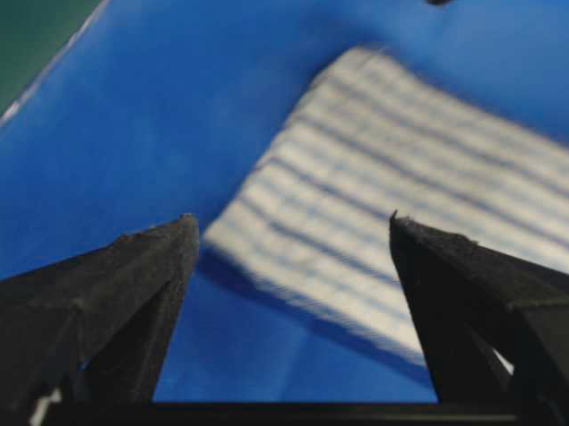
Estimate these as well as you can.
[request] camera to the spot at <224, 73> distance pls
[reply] about 30.1 centimeters
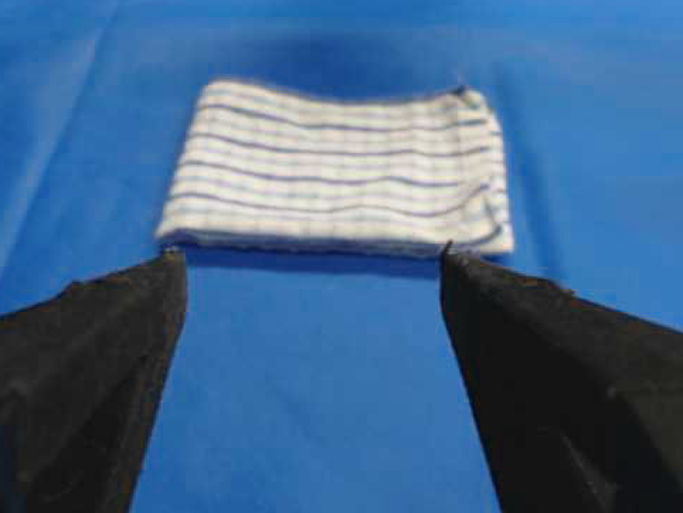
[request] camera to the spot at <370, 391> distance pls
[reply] about 41.0 centimeters
